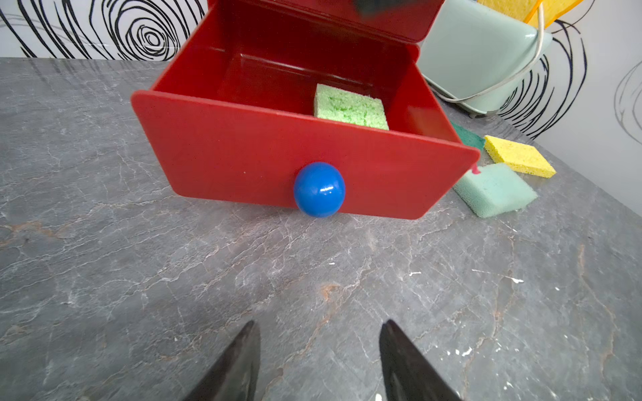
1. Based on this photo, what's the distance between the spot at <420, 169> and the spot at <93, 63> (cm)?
Roughly 47.3 cm
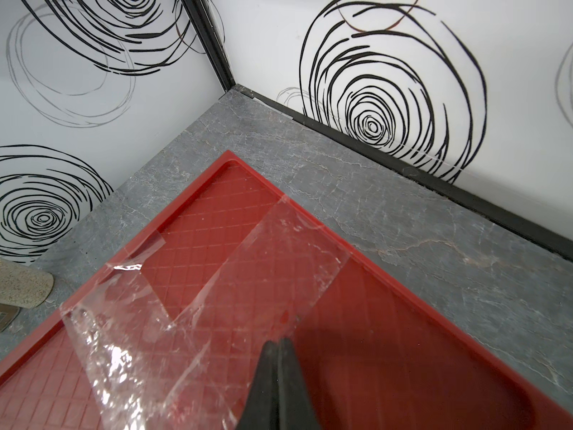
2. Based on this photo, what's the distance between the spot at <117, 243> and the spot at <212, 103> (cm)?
Roughly 42.0 cm
